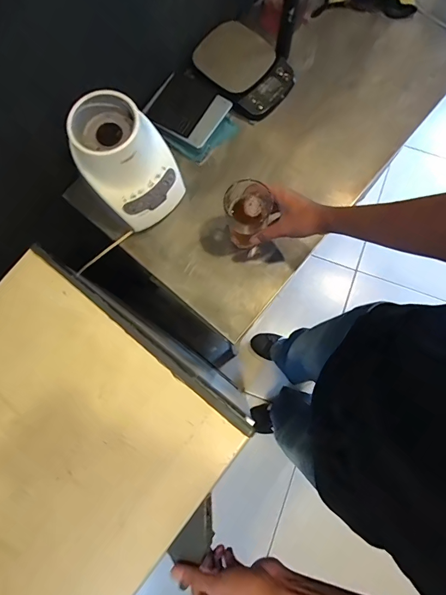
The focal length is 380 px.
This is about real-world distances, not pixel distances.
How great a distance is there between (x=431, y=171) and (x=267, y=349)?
3.473 ft

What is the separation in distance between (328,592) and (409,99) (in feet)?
2.958

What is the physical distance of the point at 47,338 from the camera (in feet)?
1.966

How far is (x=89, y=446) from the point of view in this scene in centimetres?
54.2

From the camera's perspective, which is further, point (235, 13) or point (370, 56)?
point (235, 13)

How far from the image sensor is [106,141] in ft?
2.035

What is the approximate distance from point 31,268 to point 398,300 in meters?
1.339

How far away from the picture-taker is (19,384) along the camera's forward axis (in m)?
0.585

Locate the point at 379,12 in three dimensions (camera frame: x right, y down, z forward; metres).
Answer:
(0.340, -0.617, 0.820)

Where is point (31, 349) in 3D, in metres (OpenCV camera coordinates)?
(-0.303, 0.082, 0.597)

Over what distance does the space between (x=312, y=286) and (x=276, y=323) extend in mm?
232

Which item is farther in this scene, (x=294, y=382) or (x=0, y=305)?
(x=294, y=382)

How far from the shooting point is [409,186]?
1606mm

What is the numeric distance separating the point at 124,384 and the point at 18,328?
208 millimetres

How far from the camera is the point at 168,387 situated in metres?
0.543

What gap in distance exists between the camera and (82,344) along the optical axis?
0.586 meters

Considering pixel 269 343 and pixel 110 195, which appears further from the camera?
pixel 269 343

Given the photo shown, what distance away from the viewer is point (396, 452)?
36.4cm

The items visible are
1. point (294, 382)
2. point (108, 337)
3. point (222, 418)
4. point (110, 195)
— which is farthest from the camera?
point (294, 382)

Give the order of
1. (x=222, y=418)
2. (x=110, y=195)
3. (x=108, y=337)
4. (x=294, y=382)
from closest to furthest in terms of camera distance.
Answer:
1. (x=222, y=418)
2. (x=108, y=337)
3. (x=110, y=195)
4. (x=294, y=382)

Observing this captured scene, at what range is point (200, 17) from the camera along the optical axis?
952 mm

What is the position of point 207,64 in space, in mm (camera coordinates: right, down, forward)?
(-31, -463, 752)

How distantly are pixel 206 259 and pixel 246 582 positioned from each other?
1.670ft
